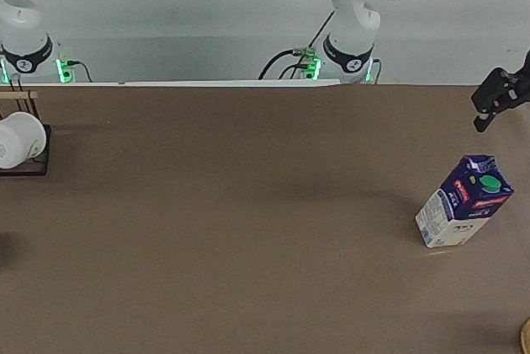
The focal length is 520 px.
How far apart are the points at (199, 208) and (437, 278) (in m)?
0.467
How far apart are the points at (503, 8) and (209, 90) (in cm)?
129.7
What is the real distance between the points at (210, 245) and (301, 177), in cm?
25.9
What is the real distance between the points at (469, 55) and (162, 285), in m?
1.722
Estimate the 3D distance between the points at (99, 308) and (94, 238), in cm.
14.1
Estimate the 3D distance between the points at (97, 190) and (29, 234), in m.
0.159
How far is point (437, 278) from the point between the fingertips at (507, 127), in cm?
33.2
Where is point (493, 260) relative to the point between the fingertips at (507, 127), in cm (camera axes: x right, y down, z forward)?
11.9, 22.8, 23.9
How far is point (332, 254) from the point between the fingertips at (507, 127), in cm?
37.4
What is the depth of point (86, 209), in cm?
104.0
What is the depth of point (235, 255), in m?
0.986
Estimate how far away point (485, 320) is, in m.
0.915
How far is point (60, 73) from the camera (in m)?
1.360
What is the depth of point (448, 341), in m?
0.892
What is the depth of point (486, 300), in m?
0.940
